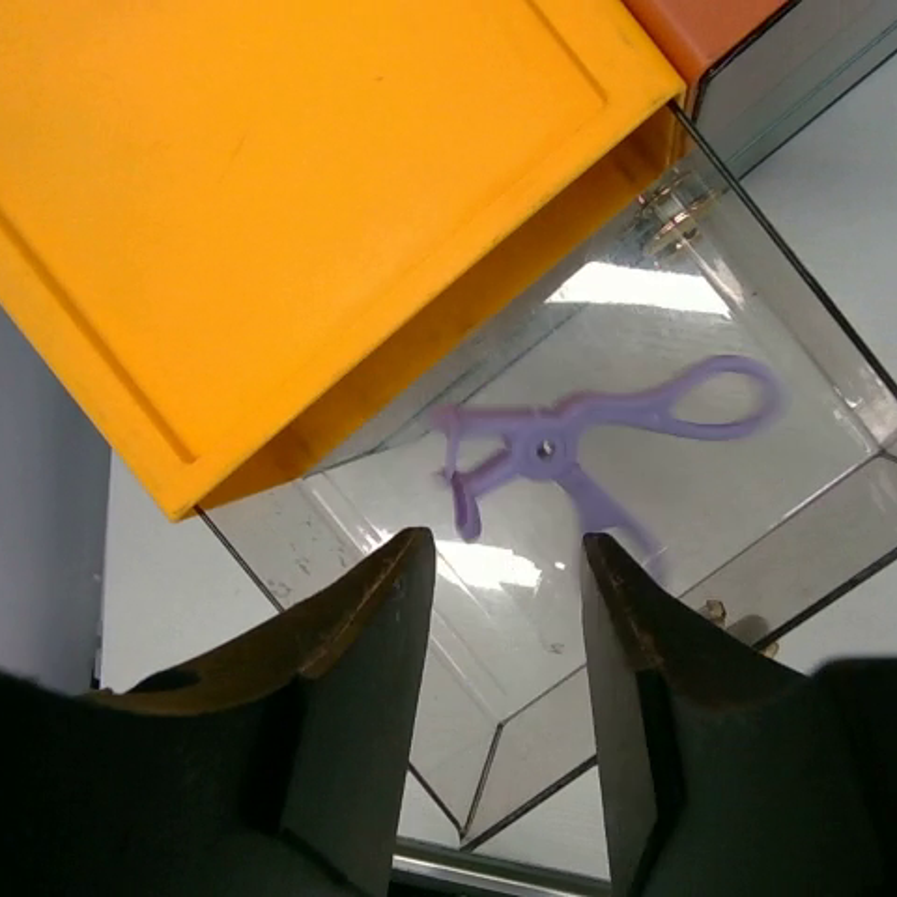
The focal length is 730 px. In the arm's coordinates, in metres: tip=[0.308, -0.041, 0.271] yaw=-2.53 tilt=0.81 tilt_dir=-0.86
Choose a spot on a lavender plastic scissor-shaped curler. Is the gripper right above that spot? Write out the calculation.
Lavender plastic scissor-shaped curler: at (539, 438)
Where the gripper would land: (575, 454)
Offset right in the picture ≈ -0.021 m
Offset up in the picture ≈ 0.009 m
Picture right, in the arm's axes = (cos(yaw), sin(yaw)) = (cos(-2.53), sin(-2.53)) = (-0.819, -0.574)
Picture up, in the arm's axes = (-sin(yaw), cos(yaw)) = (0.574, -0.819)
Move = offset right * picture right + offset up * picture up = -0.021 * (-0.819, -0.574) + 0.009 * (0.574, -0.819) = (0.022, 0.005) m
Target = tip + move = (0.308, -0.041) + (0.022, 0.005) = (0.330, -0.036) m
Length of the move = sqrt(0.022^2 + 0.005^2) = 0.023 m
Lined up (within 0.02 m)? 0.023 >= 0.02, so no
